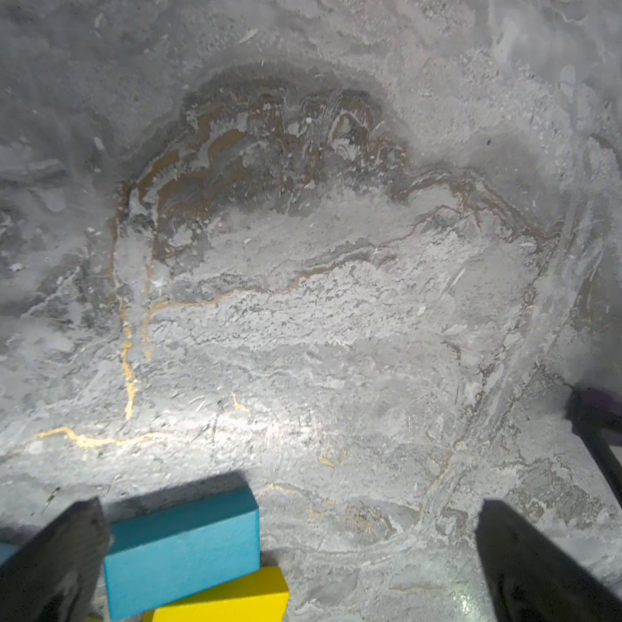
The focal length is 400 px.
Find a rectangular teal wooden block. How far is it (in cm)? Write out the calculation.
Position in the image: (186, 547)
Edge pixels: (169, 508), (193, 594)
Span in the image = √((193 − 169)² + (594 − 508)²) = 89 px
True span ≈ 3.4 cm
Distance from the camera = focal length × true span ÷ span in the image = 400 × 3.4 ÷ 89 = 15.3 cm
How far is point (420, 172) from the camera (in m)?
0.174
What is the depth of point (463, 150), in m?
0.180
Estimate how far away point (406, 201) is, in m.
0.175
